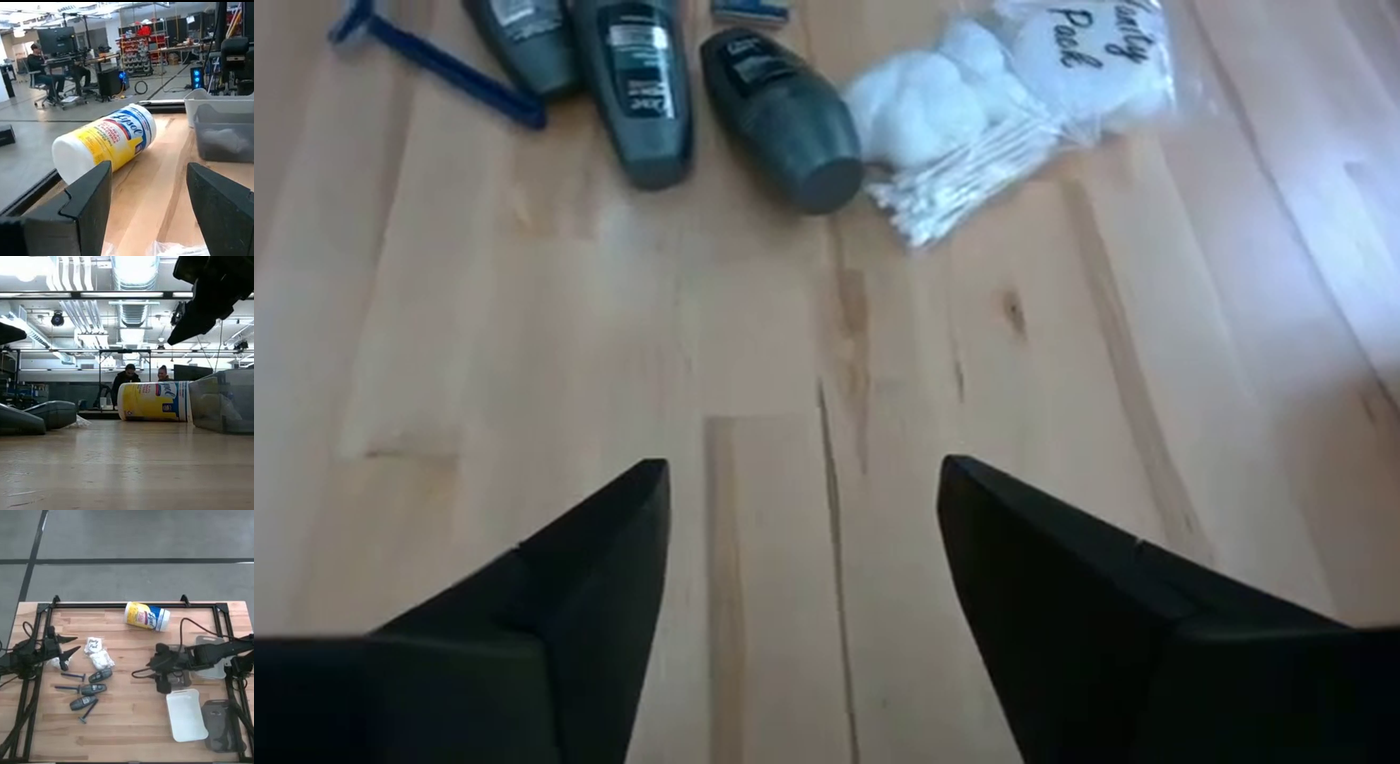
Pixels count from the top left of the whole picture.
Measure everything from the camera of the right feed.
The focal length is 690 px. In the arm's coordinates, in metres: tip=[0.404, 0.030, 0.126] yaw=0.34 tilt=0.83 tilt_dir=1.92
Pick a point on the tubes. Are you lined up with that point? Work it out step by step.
Tubes: pixel (639, 77)
Going straight down, the gripper lands at: (786, 618)
Gap right in the image ≈ -0.060 m
Gap up in the image ≈ 0.210 m
Image right, in the arm's axes = (cos(yaw), sin(yaw)) = (cos(0.34), sin(0.34)) = (0.943, 0.333)
Image up, in the arm's axes = (-sin(yaw), cos(yaw)) = (-0.333, 0.943)
Move = gap right × image right + gap up × image up = -0.060 × (0.943, 0.333) + 0.210 × (-0.333, 0.943) = (-0.127, 0.178) m
Target = tip + move = (0.404, 0.030) + (-0.127, 0.178) = (0.277, 0.208) m
Distance to move = √((-0.127)² + 0.178²) = 0.219 m
Lined up (within 0.02 m)? 0.219 ≥ 0.02, so no
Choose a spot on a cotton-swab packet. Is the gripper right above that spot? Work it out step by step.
Cotton-swab packet: pixel (969, 107)
Going straight down, the gripper lands at: (786, 618)
Gap right in the image ≈ 0.082 m
Gap up in the image ≈ 0.208 m
Image right, in the arm's axes = (cos(yaw), sin(yaw)) = (cos(0.34), sin(0.34)) = (0.943, 0.333)
Image up, in the arm's axes = (-sin(yaw), cos(yaw)) = (-0.333, 0.943)
Move = gap right × image right + gap up × image up = 0.082 × (0.943, 0.333) + 0.208 × (-0.333, 0.943) = (0.008, 0.223) m
Target = tip + move = (0.404, 0.030) + (0.008, 0.223) = (0.412, 0.253) m
Distance to move = √(0.008² + 0.223²) = 0.223 m
Lined up (within 0.02 m)? 0.223 ≥ 0.02, so no
